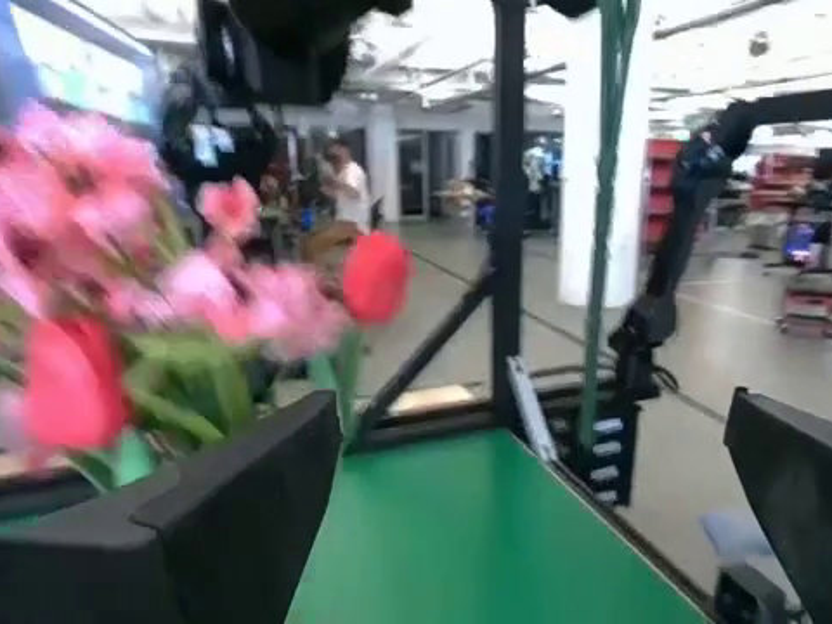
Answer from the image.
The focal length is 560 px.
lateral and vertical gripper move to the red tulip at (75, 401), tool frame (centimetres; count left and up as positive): 13.6, -2.7
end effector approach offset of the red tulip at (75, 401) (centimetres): 5.4
